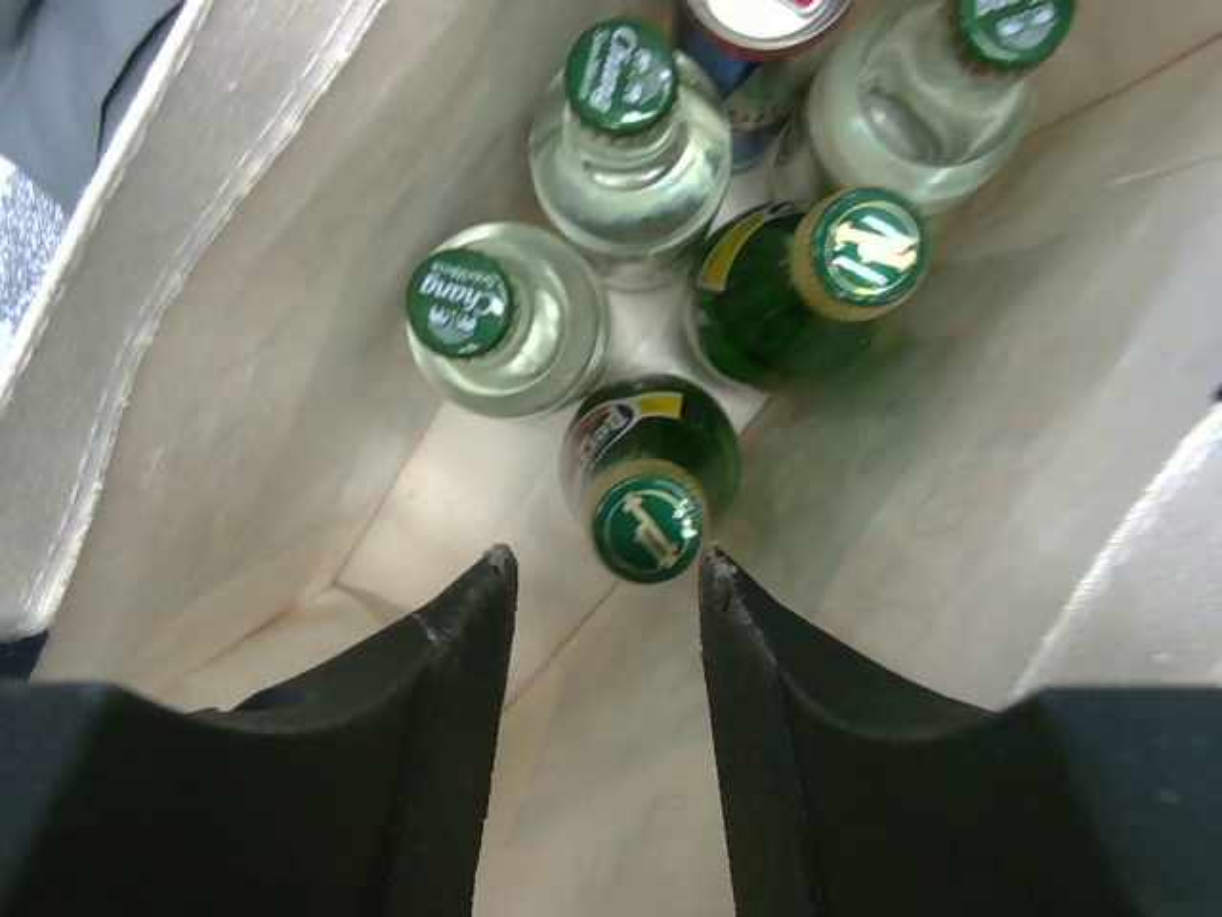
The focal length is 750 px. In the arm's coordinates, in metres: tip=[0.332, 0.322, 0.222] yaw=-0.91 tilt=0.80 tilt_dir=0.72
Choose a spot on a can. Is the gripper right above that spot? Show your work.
Can: pixel (753, 46)
Spot straight below the gripper: (610, 547)
Offset right in the picture: about 0.036 m
Offset up in the picture: about 0.131 m
Picture right, in the arm's axes = (cos(yaw), sin(yaw)) = (cos(-0.91), sin(-0.91)) = (0.614, -0.790)
Picture up, in the arm's axes = (-sin(yaw), cos(yaw)) = (0.790, 0.614)
Move = offset right * picture right + offset up * picture up = 0.036 * (0.614, -0.790) + 0.131 * (0.790, 0.614) = (0.126, 0.052) m
Target = tip + move = (0.332, 0.322) + (0.126, 0.052) = (0.458, 0.374) m
Distance to move = sqrt(0.126^2 + 0.052^2) = 0.136 m
Lined up (within 0.02 m)? 0.136 >= 0.02, so no
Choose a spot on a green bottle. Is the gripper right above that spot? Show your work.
Green bottle: pixel (816, 304)
Spot straight below the gripper: (610, 547)
Offset right in the picture: about 0.046 m
Offset up in the picture: about 0.054 m
Picture right, in the arm's axes = (cos(yaw), sin(yaw)) = (cos(-0.91), sin(-0.91)) = (0.614, -0.790)
Picture up, in the arm's axes = (-sin(yaw), cos(yaw)) = (0.790, 0.614)
Move = offset right * picture right + offset up * picture up = 0.046 * (0.614, -0.790) + 0.054 * (0.790, 0.614) = (0.071, -0.003) m
Target = tip + move = (0.332, 0.322) + (0.071, -0.003) = (0.403, 0.319) m
Distance to move = sqrt(0.071^2 + (-0.003)^2) = 0.071 m
Lined up (within 0.02 m)? 0.071 >= 0.02, so no
